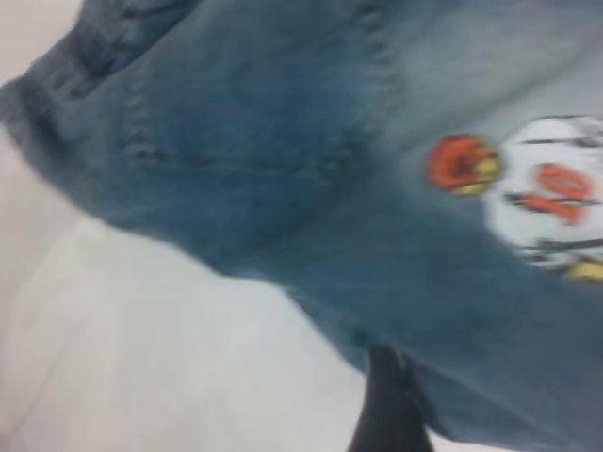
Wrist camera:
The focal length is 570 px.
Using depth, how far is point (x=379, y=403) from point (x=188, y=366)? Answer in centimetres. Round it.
about 33 cm
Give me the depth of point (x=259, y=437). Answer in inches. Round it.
about 15 in
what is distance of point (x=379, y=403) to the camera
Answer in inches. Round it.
about 4 in
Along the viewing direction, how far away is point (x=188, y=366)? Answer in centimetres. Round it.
about 41 cm
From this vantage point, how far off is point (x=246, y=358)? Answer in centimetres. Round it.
about 38 cm
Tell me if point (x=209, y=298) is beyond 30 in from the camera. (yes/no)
no
